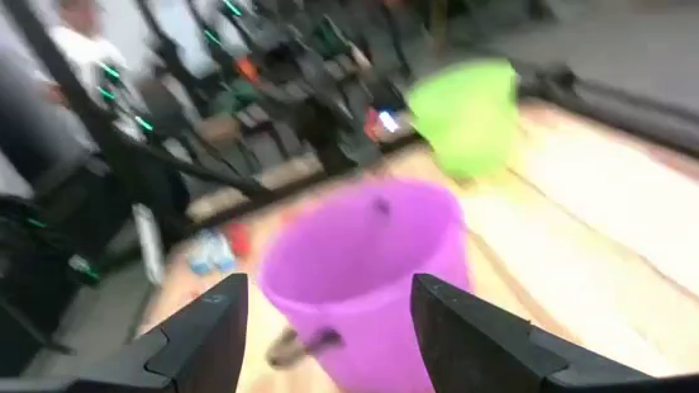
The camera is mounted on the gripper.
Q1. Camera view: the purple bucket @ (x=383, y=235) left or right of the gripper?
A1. Right, I think.

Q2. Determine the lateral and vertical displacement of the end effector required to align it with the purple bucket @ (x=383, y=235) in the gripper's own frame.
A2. You'd move 7.2 cm right and 10.2 cm down.

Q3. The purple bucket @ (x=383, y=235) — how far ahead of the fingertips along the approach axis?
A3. About 29.4 cm along the axis.

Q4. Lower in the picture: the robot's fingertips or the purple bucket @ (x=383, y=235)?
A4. In the picture, the robot's fingertips appear lower than the purple bucket @ (x=383, y=235).

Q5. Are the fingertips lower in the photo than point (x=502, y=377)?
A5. No.

